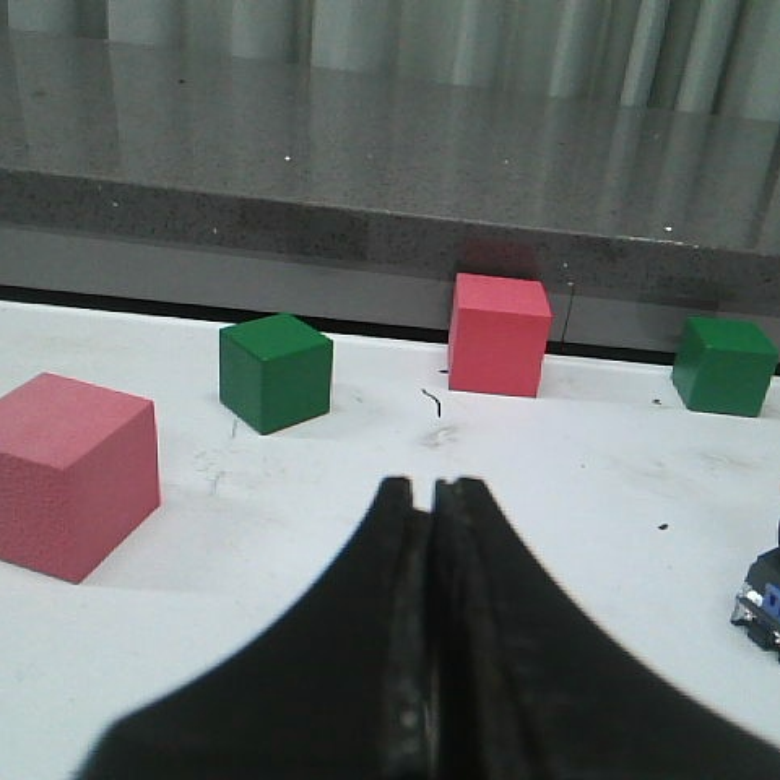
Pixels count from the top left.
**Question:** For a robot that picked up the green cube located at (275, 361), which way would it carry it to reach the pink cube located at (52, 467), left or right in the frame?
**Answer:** left

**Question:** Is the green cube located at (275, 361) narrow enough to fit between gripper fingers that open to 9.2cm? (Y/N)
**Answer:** Y

